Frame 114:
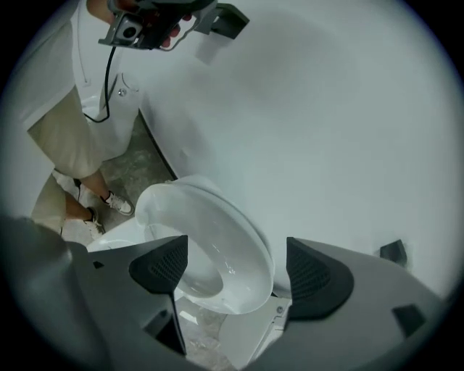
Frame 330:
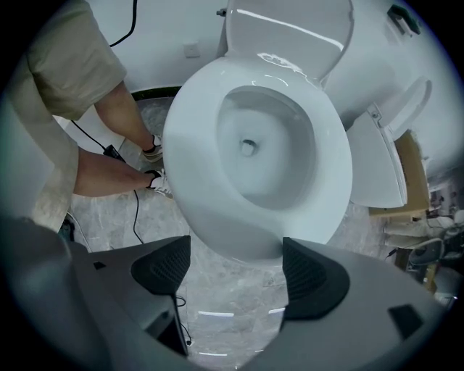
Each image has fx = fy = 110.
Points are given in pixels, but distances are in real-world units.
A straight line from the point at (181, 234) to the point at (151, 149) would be 46 centimeters long.
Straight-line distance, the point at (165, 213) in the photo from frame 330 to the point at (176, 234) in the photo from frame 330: 12 centimeters.
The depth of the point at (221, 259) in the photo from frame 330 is 49 centimeters.
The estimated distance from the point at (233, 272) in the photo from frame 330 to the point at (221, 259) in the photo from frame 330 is 10 centimeters.
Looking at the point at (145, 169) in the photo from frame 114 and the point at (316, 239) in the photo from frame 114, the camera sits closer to the point at (316, 239) in the photo from frame 114.
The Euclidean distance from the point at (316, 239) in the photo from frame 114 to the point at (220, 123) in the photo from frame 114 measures 66 centimeters.
